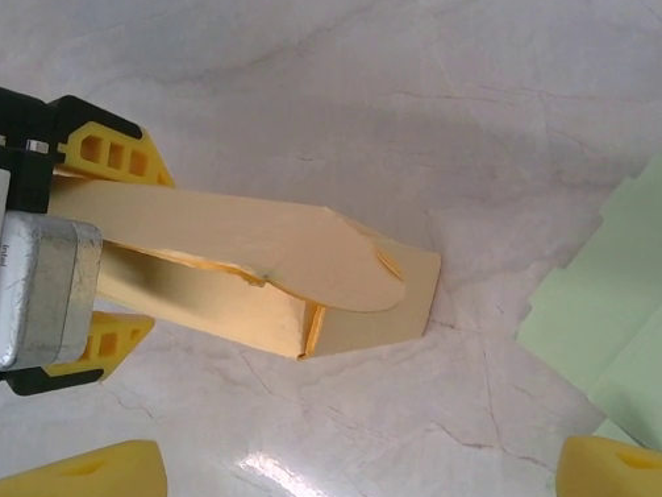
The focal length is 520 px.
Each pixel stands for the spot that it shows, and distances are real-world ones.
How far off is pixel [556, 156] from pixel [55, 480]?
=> 225mm
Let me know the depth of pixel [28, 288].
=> Its depth is about 134mm.
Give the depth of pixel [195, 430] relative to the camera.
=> 296mm from the camera.
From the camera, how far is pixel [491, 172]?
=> I'd estimate 245mm.
